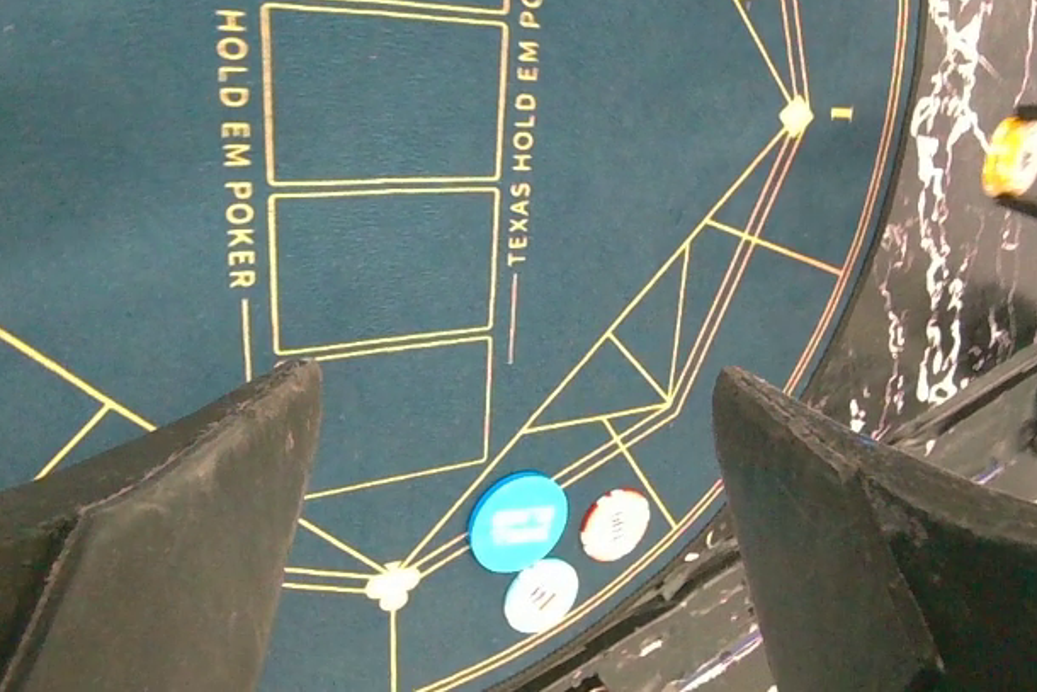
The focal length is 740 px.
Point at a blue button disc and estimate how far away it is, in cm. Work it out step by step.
Location: (519, 514)
Edge pixels: (478, 561), (556, 483)
Size in pixels = sqrt((556 - 478)^2 + (561 - 483)^2) = 110 px
Actual size: about 5.1 cm
Depth = focal length * actual size / size in pixels = 740 * 5.1 / 110 = 34.3 cm
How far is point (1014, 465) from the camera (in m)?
0.58
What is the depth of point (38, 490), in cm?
8.3
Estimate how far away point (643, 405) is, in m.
0.37
